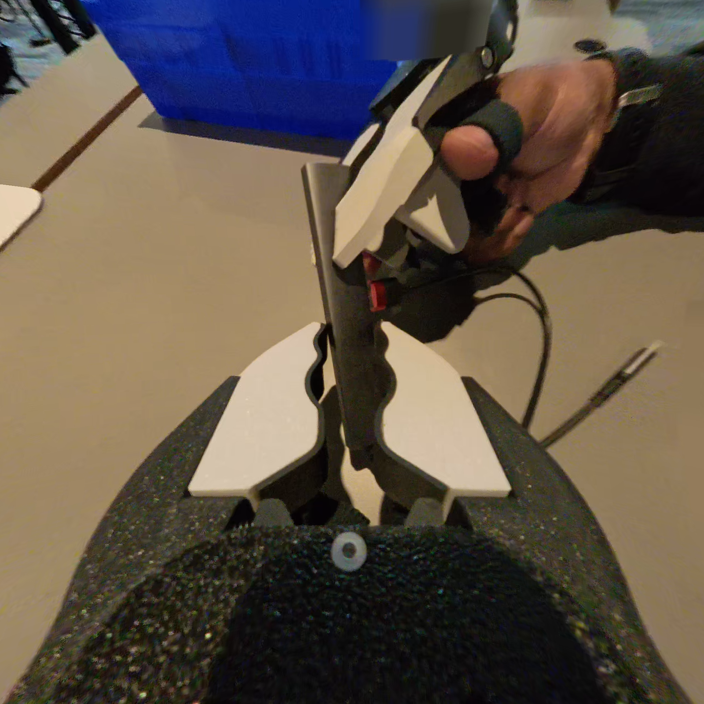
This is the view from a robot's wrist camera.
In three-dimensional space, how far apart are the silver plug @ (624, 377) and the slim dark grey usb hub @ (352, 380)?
Roughly 6.6in.
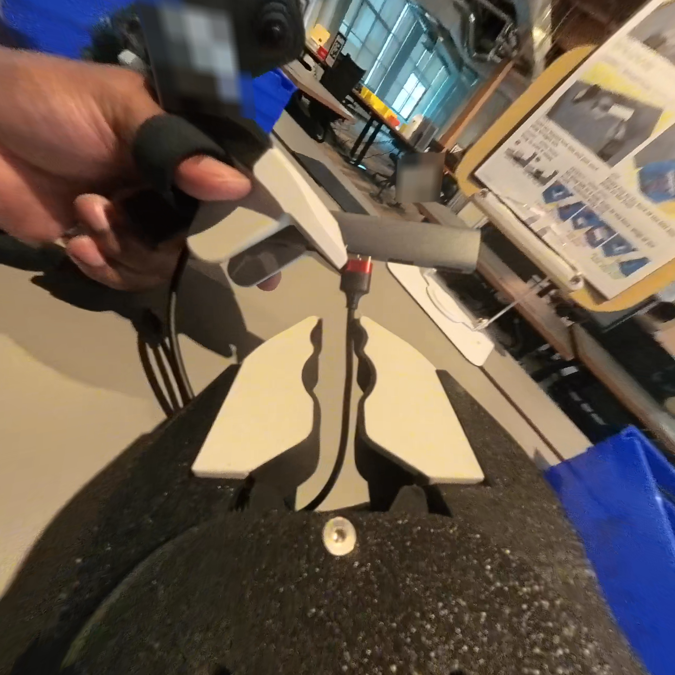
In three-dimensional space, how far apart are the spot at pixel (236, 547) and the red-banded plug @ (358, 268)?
Roughly 4.6in.
